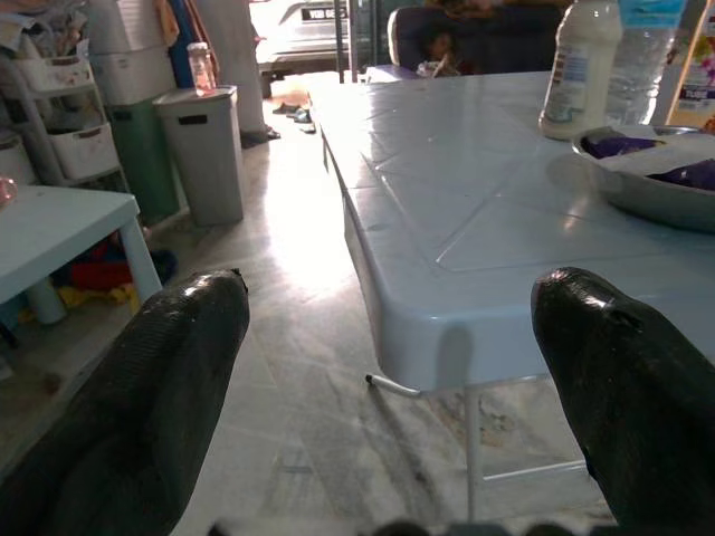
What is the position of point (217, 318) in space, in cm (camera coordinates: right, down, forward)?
(-2.6, 1.0, 8.2)

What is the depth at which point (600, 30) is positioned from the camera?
0.391 m

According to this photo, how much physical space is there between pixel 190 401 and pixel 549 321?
7.0 cm

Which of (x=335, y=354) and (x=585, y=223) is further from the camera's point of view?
(x=335, y=354)

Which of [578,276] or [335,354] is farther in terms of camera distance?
[335,354]

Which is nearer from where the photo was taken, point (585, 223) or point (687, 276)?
point (687, 276)

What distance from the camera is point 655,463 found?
63 mm

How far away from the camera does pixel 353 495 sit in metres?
0.885

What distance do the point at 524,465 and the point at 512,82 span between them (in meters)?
0.747

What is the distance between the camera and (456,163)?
1.295ft

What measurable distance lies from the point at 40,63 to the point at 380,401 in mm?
1361

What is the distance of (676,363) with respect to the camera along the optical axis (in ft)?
0.207

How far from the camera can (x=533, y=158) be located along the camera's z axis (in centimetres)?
40.3

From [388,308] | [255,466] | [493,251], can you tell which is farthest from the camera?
[255,466]

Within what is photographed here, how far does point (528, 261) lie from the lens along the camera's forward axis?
0.239 meters

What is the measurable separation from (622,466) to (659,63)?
1.612ft

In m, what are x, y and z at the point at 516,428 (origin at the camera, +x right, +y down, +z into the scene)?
(0.342, 0.359, 1.003)

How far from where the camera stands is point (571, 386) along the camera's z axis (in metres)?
0.085

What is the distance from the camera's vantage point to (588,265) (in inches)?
9.24

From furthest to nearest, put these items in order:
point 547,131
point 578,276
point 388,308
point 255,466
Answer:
1. point 255,466
2. point 547,131
3. point 388,308
4. point 578,276

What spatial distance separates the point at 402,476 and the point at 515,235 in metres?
0.787

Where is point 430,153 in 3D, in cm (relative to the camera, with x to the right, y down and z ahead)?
(6.4, -10.5, 42.6)

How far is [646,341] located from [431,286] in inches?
5.95
